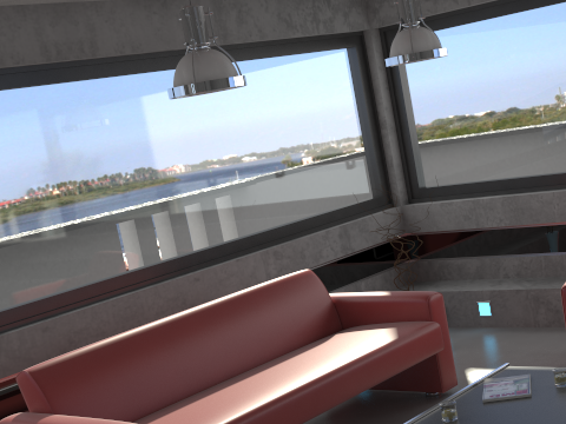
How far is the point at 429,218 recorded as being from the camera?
28.6 feet

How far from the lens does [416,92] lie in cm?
879

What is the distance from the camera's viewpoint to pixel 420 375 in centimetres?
650

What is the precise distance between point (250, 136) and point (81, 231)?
5.53ft

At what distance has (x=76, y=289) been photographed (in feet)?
21.6

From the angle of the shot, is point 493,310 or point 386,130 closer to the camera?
point 493,310

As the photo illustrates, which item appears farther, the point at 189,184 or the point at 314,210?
the point at 314,210

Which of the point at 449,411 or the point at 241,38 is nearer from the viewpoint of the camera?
the point at 449,411

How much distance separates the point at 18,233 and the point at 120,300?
0.77 metres

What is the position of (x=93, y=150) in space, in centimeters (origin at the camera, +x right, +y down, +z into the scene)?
(-120, -39, 683)

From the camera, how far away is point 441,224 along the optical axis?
864 cm

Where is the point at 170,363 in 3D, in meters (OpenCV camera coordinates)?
(-0.63, 0.84, 5.84)

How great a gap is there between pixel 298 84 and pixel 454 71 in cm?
129

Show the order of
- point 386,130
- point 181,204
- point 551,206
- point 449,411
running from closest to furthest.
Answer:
point 449,411, point 181,204, point 551,206, point 386,130

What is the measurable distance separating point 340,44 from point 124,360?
12.8 ft

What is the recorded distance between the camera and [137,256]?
7.01 m

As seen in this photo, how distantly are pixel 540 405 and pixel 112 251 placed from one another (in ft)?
10.7

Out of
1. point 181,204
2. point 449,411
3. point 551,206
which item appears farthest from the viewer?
point 551,206

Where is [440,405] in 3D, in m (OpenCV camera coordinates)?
(0.71, 0.88, 4.66)

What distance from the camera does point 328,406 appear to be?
5.51 metres

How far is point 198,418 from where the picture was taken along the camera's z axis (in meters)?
5.16

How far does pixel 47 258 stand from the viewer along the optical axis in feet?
21.4

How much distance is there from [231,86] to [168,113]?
2273mm
